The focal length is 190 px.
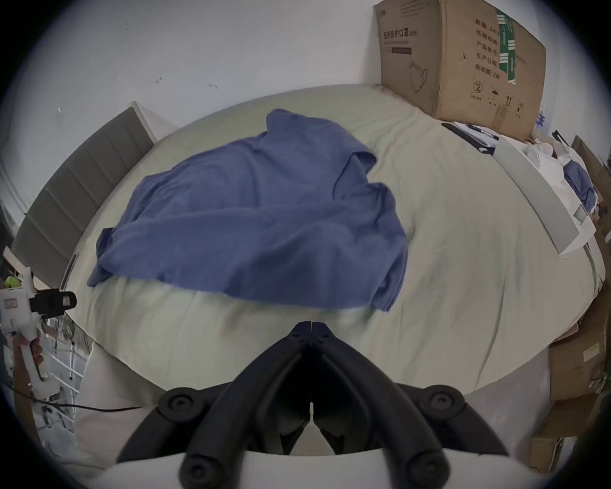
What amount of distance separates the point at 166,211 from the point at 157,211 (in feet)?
0.11

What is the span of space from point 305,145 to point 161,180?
36.9cm

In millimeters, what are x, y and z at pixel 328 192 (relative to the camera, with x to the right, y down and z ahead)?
(31, -69, 246)

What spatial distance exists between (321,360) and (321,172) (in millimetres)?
257

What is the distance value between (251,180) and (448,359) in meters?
0.34

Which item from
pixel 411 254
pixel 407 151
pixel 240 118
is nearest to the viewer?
pixel 411 254

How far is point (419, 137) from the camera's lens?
32.0 cm

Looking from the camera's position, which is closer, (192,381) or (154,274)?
(192,381)

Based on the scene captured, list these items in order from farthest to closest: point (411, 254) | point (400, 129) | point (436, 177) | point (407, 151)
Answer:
point (400, 129) > point (407, 151) > point (436, 177) > point (411, 254)

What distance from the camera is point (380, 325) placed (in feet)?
0.49

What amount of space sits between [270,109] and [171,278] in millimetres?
656

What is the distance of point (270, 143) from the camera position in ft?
1.11

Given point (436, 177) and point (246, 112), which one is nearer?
point (436, 177)

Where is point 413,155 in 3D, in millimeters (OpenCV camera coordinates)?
(195, -161, 281)

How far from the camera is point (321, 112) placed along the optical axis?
1.511 ft

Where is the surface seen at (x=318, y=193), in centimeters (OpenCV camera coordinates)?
(1.7, -6.9, 24.9)

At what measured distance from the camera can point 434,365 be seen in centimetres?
11.8

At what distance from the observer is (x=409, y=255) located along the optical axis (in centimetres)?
18.2

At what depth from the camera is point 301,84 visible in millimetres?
782

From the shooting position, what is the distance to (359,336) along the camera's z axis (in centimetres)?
14.8

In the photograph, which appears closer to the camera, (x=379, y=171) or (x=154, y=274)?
(x=154, y=274)

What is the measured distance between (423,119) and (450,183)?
30.6cm

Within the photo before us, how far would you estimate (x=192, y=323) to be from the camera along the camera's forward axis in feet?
0.58
